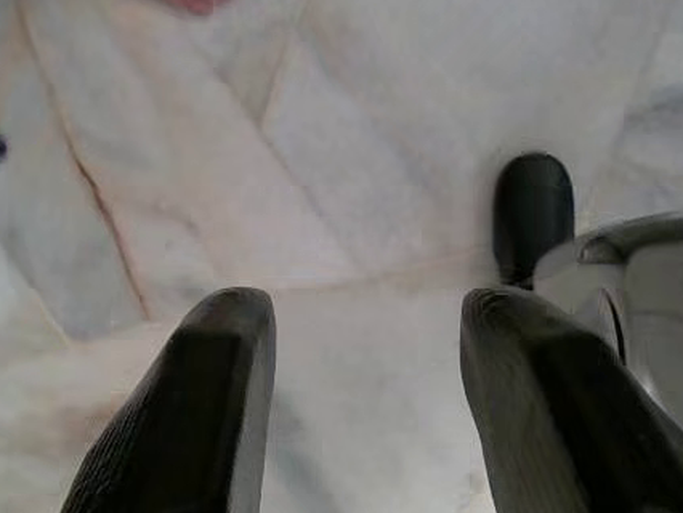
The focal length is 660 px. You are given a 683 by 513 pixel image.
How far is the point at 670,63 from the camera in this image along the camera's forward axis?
608mm

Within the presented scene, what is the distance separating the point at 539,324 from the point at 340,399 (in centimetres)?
62.0

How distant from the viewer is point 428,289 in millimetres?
660

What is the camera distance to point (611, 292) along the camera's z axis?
0.293m

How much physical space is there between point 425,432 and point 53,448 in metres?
0.441

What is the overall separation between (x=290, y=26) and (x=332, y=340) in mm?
322

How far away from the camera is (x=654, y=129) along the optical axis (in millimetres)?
616

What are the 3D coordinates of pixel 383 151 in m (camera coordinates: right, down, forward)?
(0.042, -0.104, 0.655)

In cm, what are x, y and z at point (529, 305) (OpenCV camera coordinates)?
(2.6, 0.7, 9.0)

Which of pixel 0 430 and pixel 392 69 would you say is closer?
pixel 392 69

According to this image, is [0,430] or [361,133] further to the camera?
[0,430]

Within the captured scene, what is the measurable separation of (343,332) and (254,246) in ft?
0.427

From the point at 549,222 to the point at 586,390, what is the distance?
0.560 metres

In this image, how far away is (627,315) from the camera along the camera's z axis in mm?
278

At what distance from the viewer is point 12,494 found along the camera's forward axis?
0.792m

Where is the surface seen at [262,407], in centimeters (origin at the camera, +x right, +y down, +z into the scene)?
(-1.0, 1.9, 8.3)

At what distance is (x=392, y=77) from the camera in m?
0.647

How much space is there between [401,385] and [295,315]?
0.131 metres

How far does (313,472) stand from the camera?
69.6 centimetres

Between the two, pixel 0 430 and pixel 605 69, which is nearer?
pixel 605 69

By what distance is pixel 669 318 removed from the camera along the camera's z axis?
230mm
